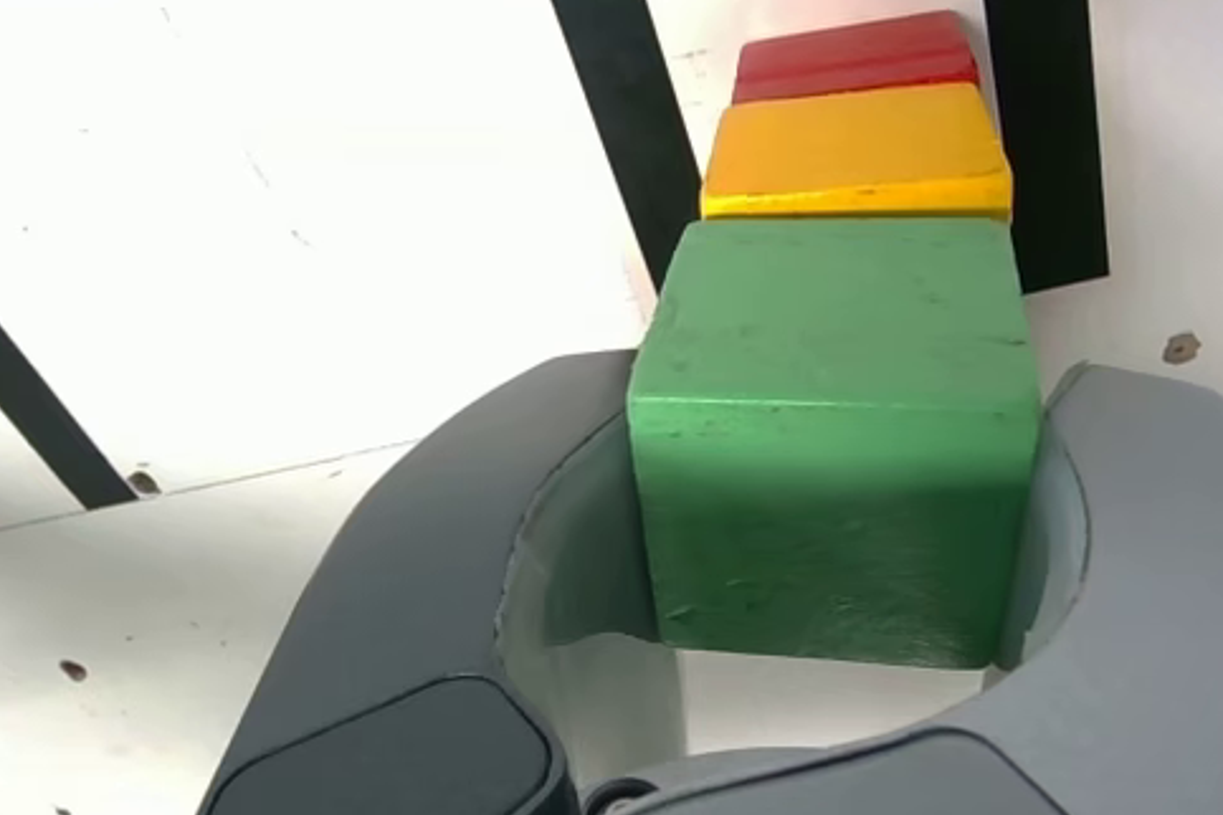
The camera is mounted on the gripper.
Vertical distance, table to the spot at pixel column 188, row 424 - 0.0 cm
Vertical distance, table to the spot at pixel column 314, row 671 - 15.6 cm
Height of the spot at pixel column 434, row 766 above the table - 16.4 cm
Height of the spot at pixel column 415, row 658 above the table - 15.4 cm
